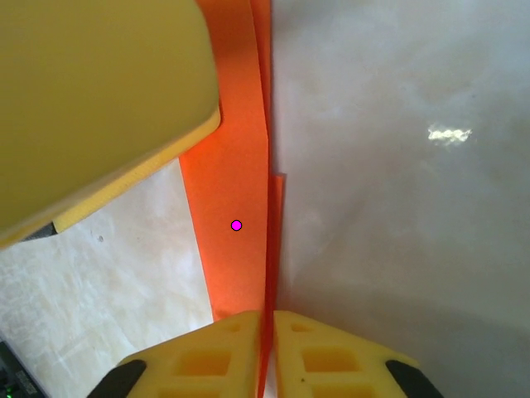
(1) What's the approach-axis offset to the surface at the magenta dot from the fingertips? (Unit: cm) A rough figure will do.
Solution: 2 centimetres
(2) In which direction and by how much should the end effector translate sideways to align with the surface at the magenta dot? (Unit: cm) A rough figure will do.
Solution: left: 1 centimetre
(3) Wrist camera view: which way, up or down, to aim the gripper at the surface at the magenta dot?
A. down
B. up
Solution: B
